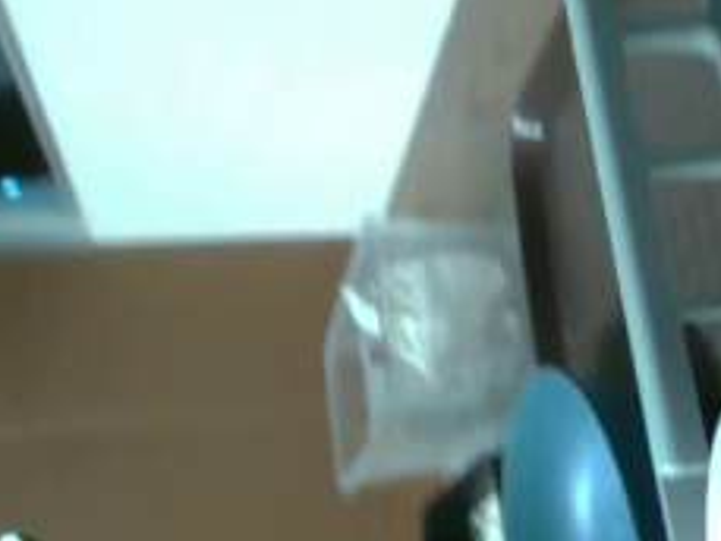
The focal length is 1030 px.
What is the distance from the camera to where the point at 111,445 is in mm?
1212

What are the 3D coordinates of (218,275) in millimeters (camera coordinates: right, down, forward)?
(-172, 7, 1301)

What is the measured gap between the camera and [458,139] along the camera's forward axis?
859 millimetres

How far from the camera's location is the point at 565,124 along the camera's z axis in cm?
56.3

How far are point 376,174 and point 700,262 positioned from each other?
0.775m

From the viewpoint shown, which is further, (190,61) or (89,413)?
(89,413)

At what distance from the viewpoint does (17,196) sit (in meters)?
1.279

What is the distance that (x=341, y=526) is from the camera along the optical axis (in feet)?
3.956

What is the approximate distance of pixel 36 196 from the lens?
4.206ft

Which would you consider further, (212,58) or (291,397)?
(291,397)

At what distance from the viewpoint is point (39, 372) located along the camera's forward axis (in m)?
1.234

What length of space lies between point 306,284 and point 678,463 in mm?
1101

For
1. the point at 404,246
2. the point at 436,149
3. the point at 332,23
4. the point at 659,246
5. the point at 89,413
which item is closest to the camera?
the point at 659,246

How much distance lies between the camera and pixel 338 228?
131.1 centimetres

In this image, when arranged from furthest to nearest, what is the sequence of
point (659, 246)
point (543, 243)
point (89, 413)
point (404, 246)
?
point (89, 413) → point (404, 246) → point (543, 243) → point (659, 246)

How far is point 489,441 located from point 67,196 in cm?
65.1

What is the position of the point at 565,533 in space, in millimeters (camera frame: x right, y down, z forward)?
(108, 138, 524)

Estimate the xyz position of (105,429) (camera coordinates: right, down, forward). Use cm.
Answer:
(-29.2, 18.5, 121.8)

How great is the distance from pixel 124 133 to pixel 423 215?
0.307 meters

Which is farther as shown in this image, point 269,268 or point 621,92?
point 269,268

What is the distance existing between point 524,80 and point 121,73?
16.69 inches

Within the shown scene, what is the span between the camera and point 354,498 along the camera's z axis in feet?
3.991

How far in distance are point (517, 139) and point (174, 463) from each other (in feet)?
2.411
